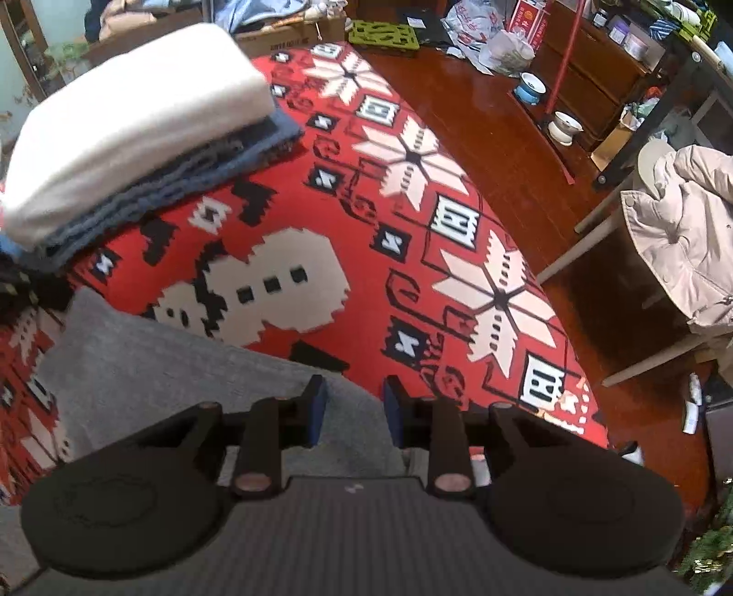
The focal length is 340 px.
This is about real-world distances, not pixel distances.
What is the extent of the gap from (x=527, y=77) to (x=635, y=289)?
976 millimetres

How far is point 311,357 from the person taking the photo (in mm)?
193

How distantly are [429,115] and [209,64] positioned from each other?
1.05 meters

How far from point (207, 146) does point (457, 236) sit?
18.8 cm

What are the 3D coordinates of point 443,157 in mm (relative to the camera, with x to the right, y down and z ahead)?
(73, -120, 257)

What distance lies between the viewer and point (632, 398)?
0.73 m

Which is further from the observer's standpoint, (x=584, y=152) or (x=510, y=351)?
(x=584, y=152)

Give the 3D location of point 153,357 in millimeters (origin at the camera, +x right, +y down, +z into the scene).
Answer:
(-116, 32, 169)

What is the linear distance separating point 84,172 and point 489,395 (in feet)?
0.98

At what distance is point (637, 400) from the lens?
2.382 feet

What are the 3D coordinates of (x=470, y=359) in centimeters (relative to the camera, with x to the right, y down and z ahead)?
(7.1, 3.5, 20.1)

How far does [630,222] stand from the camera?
1.468 feet

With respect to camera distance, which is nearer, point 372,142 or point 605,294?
point 372,142

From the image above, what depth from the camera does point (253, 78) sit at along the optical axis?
6.97 inches

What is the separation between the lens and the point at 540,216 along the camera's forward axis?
3.015 feet

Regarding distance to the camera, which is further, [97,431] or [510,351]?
[510,351]

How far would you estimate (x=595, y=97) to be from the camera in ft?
2.88

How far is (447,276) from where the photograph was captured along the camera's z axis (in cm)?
22.0

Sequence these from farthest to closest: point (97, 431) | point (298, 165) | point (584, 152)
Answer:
point (584, 152), point (298, 165), point (97, 431)

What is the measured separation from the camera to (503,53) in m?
1.10

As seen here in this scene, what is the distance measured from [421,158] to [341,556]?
271 mm

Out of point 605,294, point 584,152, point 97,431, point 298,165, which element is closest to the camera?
point 97,431

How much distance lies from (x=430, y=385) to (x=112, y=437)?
186 mm
